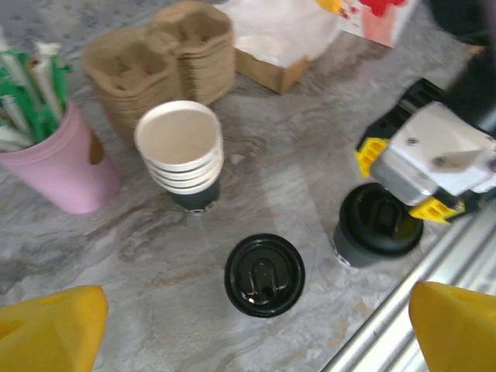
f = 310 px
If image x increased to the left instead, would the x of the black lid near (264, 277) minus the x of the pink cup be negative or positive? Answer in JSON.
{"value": "negative"}
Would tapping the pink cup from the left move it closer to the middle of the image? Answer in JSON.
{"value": "yes"}
